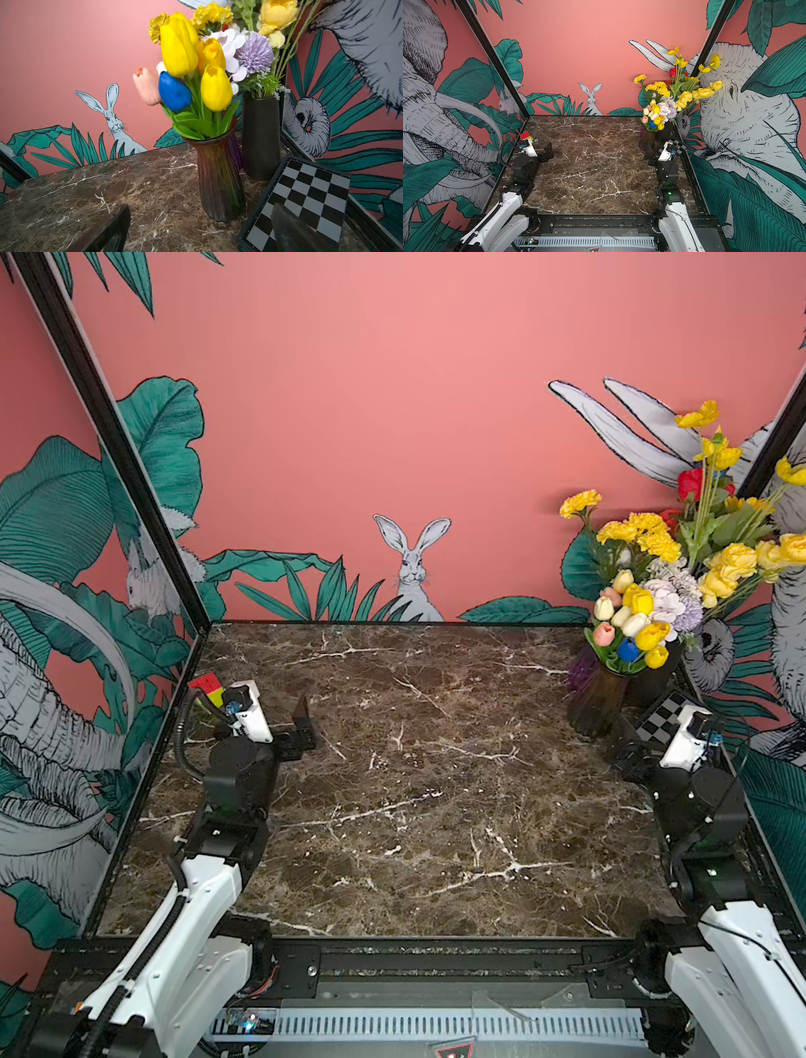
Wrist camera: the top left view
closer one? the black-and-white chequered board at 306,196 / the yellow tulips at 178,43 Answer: yellow tulips
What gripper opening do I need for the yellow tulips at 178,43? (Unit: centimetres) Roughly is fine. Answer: 4
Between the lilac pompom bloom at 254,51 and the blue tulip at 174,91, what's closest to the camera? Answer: blue tulip
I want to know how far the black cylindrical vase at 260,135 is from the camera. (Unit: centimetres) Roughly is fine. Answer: 32
